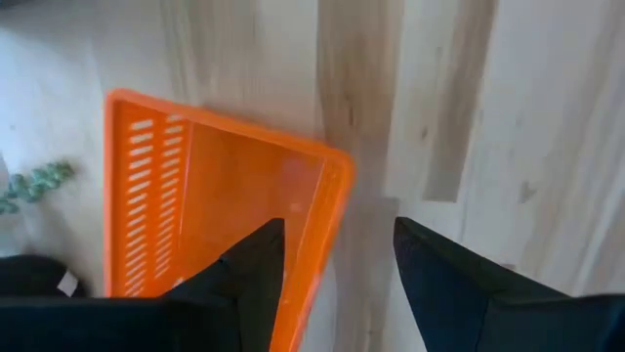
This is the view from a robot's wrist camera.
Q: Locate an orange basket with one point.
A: column 226, row 186
